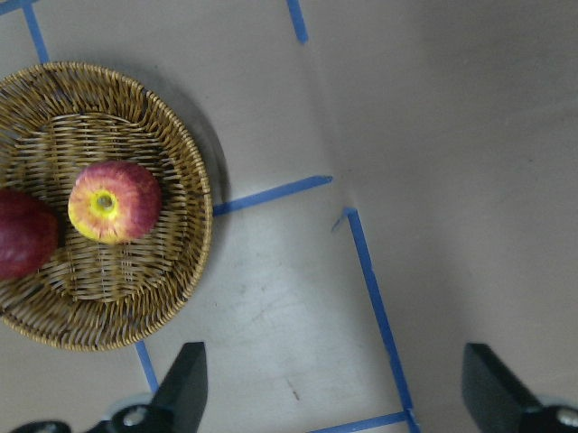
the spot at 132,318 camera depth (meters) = 0.383
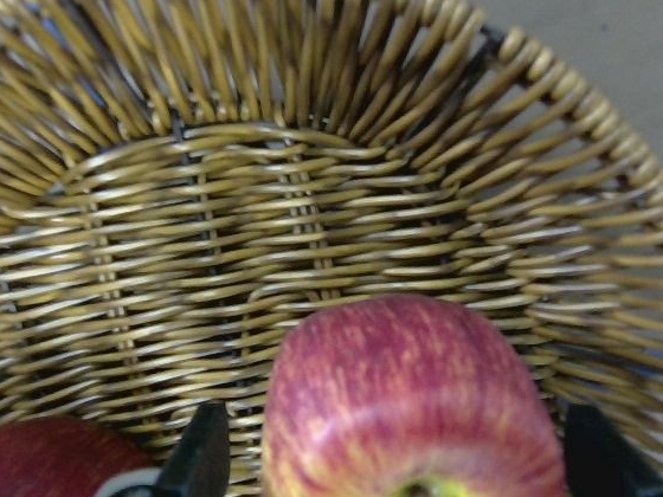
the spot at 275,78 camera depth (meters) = 0.148
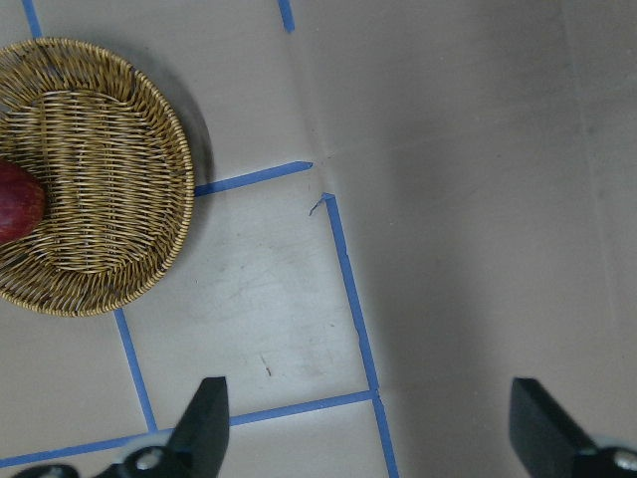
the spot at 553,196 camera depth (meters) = 0.422
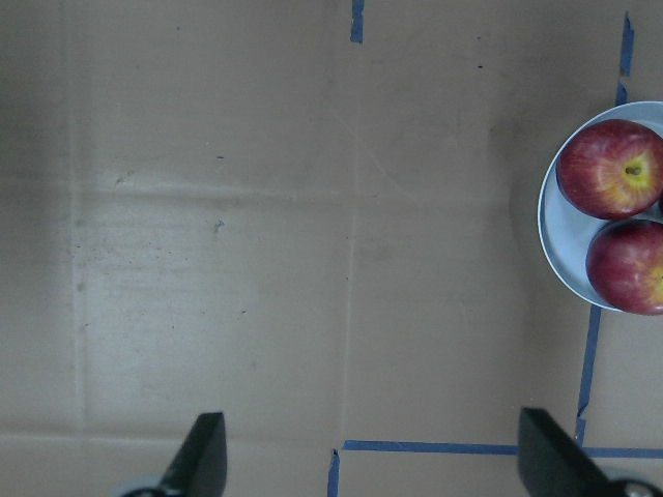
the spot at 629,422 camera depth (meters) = 0.465
